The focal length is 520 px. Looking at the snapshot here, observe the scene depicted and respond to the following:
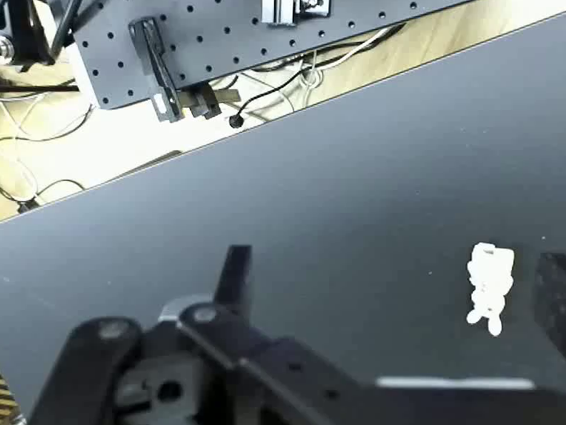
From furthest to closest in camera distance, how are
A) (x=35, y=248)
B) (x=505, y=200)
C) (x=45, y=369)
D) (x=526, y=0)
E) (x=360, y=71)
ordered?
(x=360, y=71)
(x=526, y=0)
(x=45, y=369)
(x=35, y=248)
(x=505, y=200)

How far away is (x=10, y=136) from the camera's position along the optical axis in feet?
4.763

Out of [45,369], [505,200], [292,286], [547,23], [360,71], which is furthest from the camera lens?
[360,71]

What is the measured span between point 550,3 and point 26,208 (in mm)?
1391

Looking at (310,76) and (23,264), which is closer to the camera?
(23,264)

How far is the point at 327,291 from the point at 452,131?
0.222m

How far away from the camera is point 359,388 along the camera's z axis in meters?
0.085

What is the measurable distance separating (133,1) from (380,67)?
0.777 meters

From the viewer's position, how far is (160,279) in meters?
0.627

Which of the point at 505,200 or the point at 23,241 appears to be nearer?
the point at 505,200

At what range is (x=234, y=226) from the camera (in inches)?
23.36

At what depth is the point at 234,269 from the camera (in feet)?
0.460

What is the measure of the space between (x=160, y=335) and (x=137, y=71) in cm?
52.9

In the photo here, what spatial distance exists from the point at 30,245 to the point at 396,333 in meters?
0.450

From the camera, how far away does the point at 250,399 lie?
9.3 cm

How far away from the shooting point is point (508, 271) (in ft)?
1.751

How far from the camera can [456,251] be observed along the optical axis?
1.835ft

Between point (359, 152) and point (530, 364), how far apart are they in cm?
30.8

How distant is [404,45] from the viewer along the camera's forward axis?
120.6 centimetres

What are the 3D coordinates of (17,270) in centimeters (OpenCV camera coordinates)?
(-32.7, 7.1, 65.7)

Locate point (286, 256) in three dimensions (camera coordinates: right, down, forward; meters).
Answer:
(0.004, 0.049, 0.593)

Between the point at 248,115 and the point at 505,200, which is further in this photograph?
the point at 248,115

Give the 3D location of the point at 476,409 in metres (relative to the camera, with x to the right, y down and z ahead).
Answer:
(0.034, 0.034, 0.090)
